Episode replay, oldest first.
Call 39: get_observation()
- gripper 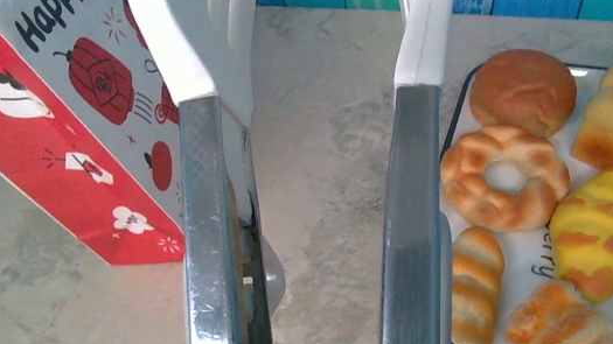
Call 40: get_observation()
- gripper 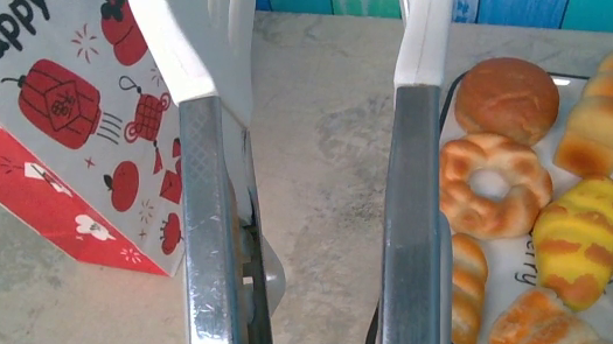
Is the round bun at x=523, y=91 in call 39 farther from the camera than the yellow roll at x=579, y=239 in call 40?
Yes.

